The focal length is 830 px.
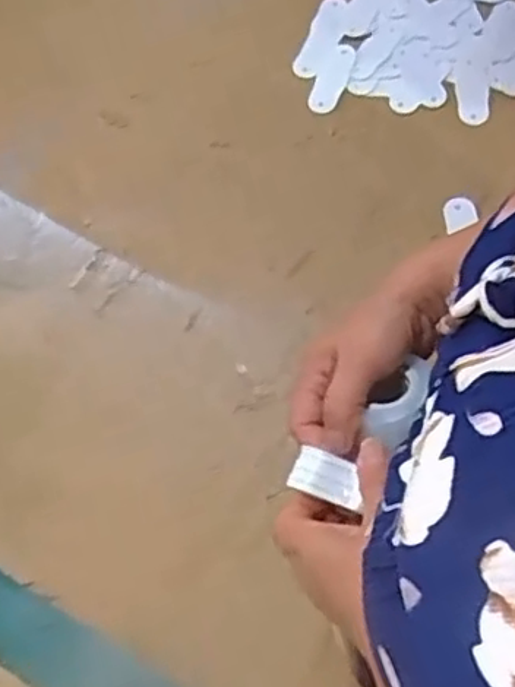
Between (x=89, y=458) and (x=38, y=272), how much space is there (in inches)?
6.60

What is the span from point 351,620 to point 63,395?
13.44 inches

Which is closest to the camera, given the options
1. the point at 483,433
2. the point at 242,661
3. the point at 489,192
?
the point at 483,433

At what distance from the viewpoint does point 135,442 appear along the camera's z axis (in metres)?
0.675

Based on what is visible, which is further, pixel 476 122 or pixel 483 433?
pixel 476 122

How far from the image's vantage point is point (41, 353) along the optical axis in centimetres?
70.7

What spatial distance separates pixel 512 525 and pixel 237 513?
42.7 cm

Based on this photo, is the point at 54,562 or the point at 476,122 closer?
the point at 54,562

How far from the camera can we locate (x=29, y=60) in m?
0.814

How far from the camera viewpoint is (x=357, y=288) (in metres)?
0.692

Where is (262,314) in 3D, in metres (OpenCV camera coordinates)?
(0.005, -0.026, 0.694)

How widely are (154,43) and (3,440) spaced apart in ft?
1.346

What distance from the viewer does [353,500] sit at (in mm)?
461

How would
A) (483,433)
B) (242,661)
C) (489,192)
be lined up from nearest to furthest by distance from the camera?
1. (483,433)
2. (242,661)
3. (489,192)

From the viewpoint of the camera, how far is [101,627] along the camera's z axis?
629mm

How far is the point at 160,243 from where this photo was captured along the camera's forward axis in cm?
72.5

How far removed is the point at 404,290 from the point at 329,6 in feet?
1.396

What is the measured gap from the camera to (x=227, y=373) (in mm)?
677

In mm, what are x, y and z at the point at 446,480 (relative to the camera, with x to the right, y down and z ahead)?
(62, 44, 276)

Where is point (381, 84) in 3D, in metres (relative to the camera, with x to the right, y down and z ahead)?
(0.116, -0.244, 0.754)

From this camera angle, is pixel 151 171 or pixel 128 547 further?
pixel 151 171

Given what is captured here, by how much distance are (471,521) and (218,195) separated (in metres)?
0.526

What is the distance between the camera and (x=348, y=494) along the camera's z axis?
0.462m
